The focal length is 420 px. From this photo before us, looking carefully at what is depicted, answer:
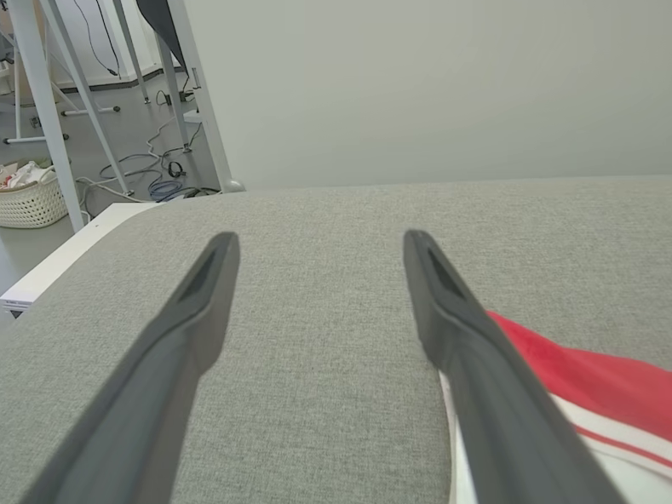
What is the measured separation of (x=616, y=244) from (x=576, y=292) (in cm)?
7.1

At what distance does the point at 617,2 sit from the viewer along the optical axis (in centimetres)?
50.0

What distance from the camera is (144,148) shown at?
182.2 centimetres

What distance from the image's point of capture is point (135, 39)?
2491 mm

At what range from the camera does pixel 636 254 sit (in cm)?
31.4

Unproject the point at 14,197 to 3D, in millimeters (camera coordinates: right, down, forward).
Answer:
(-1042, -172, 1247)

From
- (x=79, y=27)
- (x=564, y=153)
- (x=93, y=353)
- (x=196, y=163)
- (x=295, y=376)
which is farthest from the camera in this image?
(x=79, y=27)

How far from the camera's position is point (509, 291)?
0.297 m

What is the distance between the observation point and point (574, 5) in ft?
1.675

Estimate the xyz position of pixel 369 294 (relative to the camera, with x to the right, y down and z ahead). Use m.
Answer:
(0.024, 0.031, 0.310)

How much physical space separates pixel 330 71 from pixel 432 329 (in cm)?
61.6

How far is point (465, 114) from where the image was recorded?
0.626 meters

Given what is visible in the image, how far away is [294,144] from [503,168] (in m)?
0.348

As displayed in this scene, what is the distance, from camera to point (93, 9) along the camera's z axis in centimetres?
221.9

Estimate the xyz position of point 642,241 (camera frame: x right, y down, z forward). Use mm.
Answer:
(231, -8, 325)

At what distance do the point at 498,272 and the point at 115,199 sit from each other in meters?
1.440

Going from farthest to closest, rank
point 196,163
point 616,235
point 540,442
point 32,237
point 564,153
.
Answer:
point 196,163 → point 32,237 → point 564,153 → point 616,235 → point 540,442

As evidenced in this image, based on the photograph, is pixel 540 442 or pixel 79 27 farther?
pixel 79 27

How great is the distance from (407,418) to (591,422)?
86 mm

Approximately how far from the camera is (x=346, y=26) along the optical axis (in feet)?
1.903

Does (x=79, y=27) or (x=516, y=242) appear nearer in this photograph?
(x=516, y=242)

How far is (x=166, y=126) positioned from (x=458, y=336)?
7.468 ft

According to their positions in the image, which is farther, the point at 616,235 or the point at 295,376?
the point at 616,235
